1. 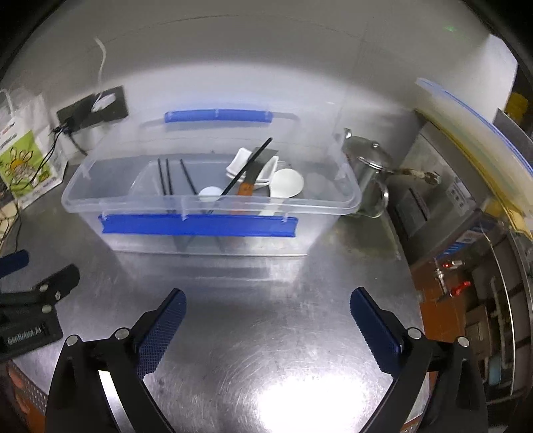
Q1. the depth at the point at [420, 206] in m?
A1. 0.376 m or so.

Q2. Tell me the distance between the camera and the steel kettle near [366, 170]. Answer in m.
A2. Depth: 0.321 m.

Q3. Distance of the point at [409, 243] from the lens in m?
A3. That's 0.422 m.

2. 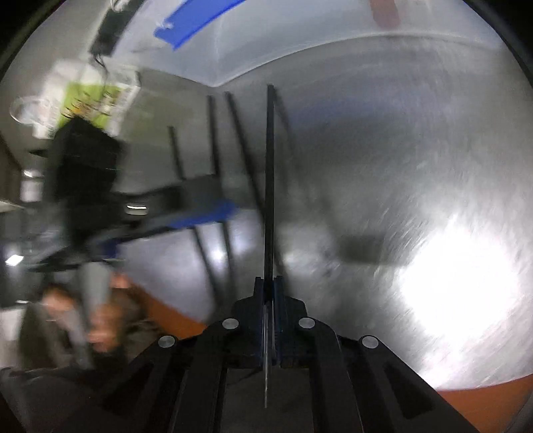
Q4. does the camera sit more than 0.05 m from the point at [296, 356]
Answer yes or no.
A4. yes

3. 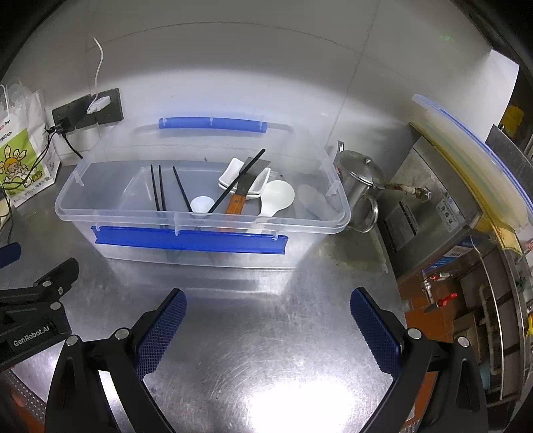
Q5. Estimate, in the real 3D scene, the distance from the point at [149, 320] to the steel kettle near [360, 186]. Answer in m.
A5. About 0.371 m.

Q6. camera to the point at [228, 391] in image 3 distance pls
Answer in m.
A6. The camera is 0.218 m from the point at [228, 391] in image 3.

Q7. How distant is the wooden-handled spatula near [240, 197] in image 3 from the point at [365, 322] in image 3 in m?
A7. Just about 0.308 m.

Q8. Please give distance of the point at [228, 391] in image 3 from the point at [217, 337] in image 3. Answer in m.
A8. They're about 0.085 m apart.

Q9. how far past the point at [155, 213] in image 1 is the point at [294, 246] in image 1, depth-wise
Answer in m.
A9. Roughly 0.105 m farther from the camera.

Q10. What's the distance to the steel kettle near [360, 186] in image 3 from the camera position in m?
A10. It's roughly 0.341 m from the lens.

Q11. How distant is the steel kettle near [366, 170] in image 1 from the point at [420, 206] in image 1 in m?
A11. Close to 0.196 m.

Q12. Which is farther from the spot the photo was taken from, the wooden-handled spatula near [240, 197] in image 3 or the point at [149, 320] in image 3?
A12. The wooden-handled spatula near [240, 197] in image 3 is the more distant one.

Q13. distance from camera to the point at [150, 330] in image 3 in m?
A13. 0.065 m from the camera.

